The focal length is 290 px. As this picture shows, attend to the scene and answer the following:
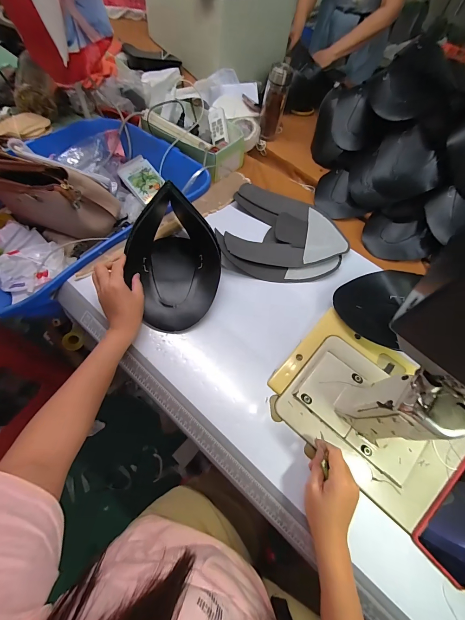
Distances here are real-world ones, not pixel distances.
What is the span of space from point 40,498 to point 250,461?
10.43 inches

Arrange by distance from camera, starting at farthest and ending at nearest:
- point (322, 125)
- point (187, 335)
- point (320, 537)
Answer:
1. point (322, 125)
2. point (187, 335)
3. point (320, 537)

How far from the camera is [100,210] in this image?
28.05 inches

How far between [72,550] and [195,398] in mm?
909

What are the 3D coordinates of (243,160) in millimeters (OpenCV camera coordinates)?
(37, -484, 945)

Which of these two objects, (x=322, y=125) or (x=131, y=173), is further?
(x=322, y=125)

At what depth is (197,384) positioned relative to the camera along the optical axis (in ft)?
1.566

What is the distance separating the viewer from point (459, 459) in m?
0.442

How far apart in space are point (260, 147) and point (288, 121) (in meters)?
0.196

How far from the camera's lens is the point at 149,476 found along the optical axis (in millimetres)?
1047

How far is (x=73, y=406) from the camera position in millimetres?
401

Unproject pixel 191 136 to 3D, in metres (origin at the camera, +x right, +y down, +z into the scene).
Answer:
(-0.121, -0.519, 0.871)

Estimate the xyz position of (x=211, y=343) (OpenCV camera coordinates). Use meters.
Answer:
(-0.037, 0.058, 0.511)

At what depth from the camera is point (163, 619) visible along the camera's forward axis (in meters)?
0.216

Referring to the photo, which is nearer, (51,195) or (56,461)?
(56,461)

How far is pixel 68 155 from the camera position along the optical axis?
0.813 metres

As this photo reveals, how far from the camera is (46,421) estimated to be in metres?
0.383

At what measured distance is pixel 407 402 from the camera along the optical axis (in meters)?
0.314

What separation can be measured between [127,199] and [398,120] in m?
0.747

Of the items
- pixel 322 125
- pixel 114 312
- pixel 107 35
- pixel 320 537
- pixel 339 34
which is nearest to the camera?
pixel 320 537

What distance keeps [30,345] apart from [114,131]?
923 millimetres

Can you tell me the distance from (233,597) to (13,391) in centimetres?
121.4

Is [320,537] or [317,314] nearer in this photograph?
[320,537]
